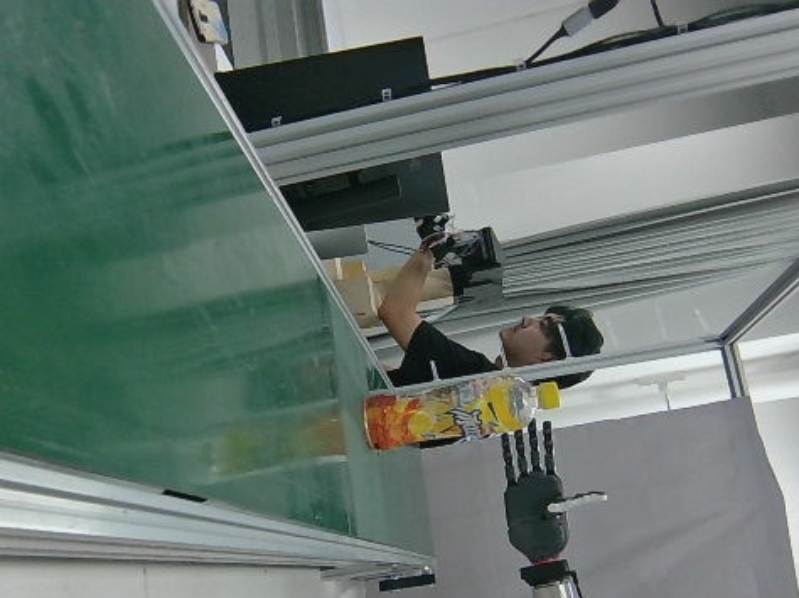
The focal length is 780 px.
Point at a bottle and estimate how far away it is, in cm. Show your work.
Position in the image: (484, 405)
Opposite edges: (456, 379), (467, 439)
Size in the image = sqrt((467 - 456)^2 + (439 - 379)^2) = 61 px
Physical size ≈ 7.7 cm
Distance from the camera = focal length * physical size / size in the image = 780 * 7.7 / 61 = 98.5 cm
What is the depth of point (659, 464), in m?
1.768
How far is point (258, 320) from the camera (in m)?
0.478
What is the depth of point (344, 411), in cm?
78.3
